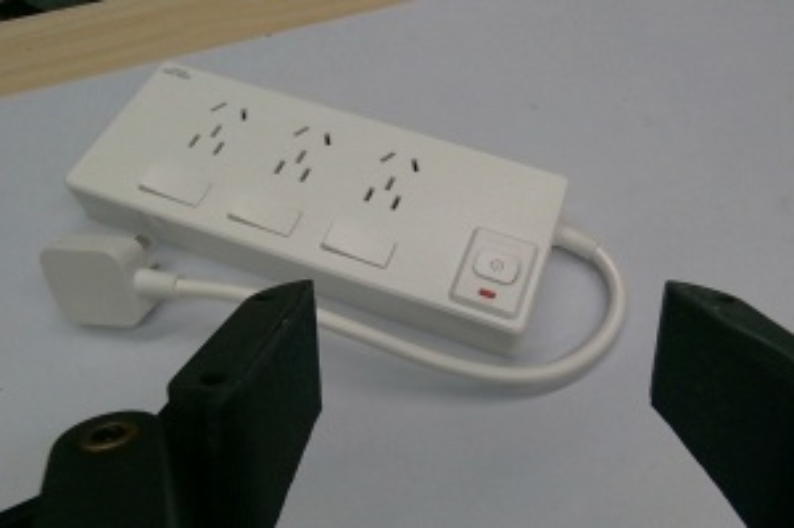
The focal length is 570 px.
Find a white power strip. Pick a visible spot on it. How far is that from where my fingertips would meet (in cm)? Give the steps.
Where the fingertips would meet: pixel (502, 327), depth ~ 11.2 cm
White power strip: pixel (323, 204), depth ~ 25.2 cm
Ahead = object depth - fingertip depth = 25.2 - 11.2 = 14.0 cm
Right of the fingertips ~ -6.6 cm
Down from the fingertips ~ -5.2 cm
Distance = sqrt(ahead**2 + right**2 + down**2) = sqrt(14.0**2 + (-6.6)**2 + (-5.2)**2) = 16.3 cm
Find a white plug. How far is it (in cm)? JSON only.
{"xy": [96, 281], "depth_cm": 22.7}
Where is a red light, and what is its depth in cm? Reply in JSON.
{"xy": [489, 294], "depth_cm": 23.2}
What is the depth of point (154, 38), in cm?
35.7
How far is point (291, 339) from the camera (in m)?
0.090
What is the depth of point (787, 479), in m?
0.076
